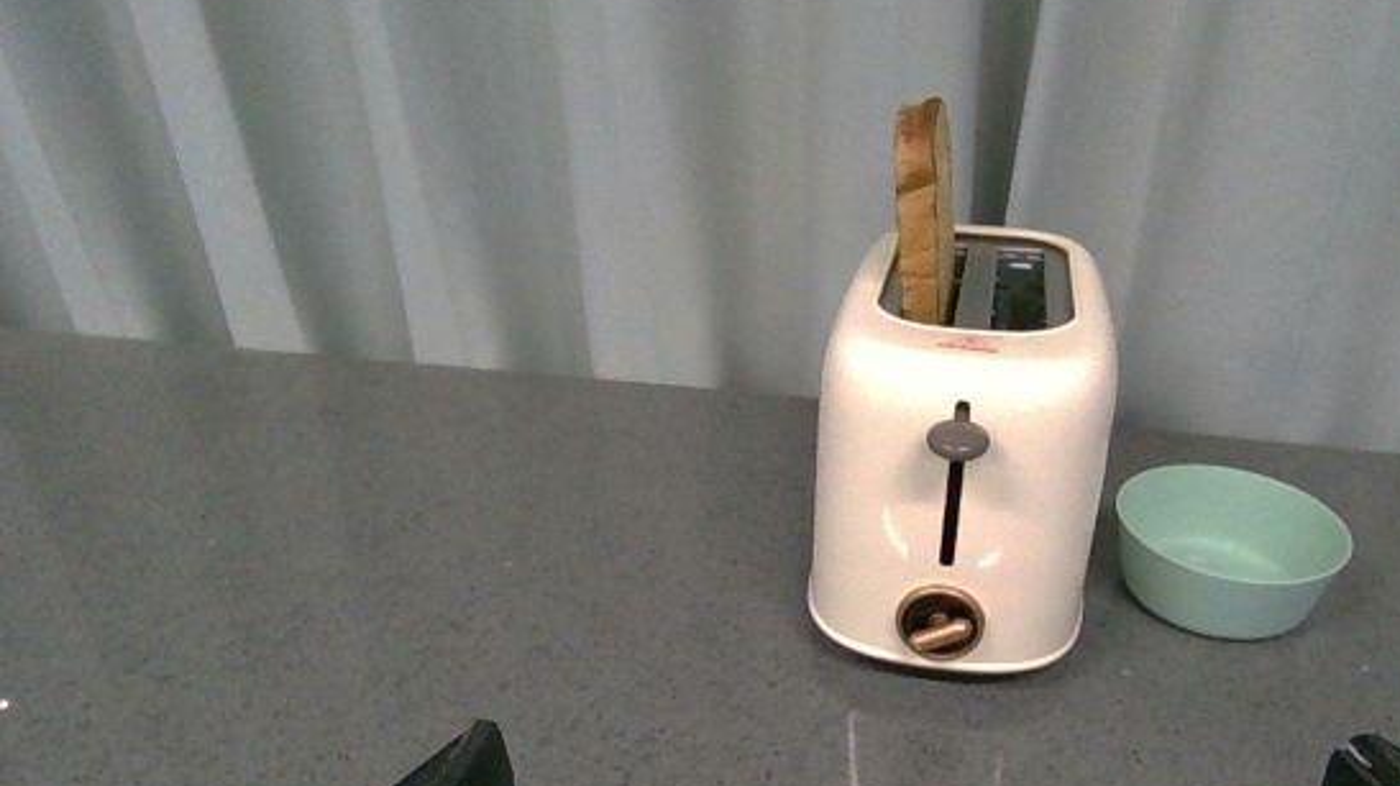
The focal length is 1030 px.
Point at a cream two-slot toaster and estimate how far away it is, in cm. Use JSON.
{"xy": [963, 431], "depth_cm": 39.0}
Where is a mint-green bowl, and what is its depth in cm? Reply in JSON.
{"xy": [1232, 554], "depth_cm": 58.3}
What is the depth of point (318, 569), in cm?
56.5
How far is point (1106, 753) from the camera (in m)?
0.447
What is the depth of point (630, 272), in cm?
74.0
